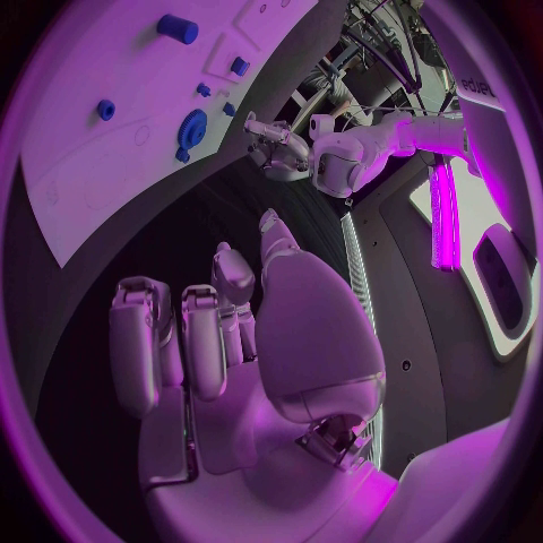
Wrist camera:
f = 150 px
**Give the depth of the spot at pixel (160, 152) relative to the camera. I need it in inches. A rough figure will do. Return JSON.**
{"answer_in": 7}

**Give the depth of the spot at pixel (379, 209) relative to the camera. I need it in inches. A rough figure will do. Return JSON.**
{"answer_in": 82}

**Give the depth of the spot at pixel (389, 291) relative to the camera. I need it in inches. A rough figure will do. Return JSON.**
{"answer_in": 55}

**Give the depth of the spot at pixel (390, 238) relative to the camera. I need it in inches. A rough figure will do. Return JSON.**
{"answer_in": 66}

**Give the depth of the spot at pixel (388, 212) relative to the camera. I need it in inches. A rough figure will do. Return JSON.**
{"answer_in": 74}

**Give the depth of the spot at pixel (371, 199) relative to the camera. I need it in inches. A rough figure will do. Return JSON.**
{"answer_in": 93}

